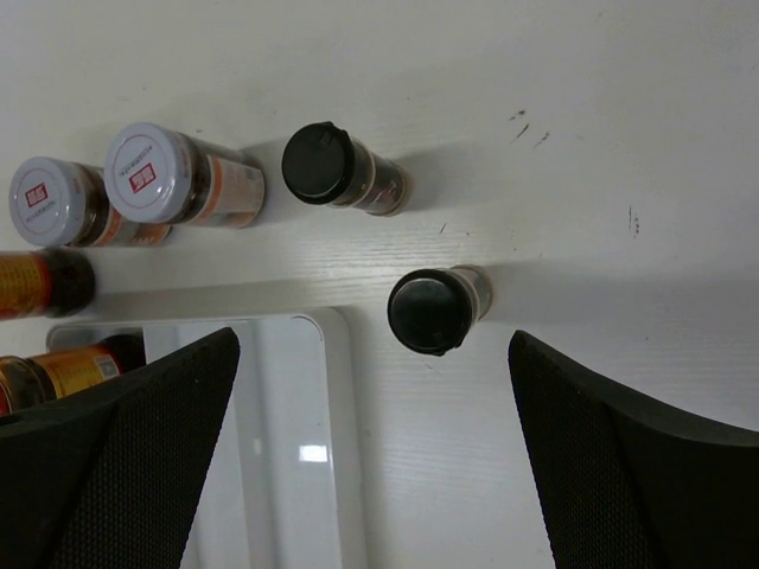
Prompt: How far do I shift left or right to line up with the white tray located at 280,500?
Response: Left 3.2 in.

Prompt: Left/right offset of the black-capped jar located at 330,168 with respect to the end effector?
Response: Left 1.0 in.

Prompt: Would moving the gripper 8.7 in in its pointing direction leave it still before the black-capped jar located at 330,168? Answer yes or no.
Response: No.

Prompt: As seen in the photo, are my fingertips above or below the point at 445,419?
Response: Above.

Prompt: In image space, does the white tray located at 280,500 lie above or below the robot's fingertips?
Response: Below.

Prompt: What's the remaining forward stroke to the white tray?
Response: 0.8 in.

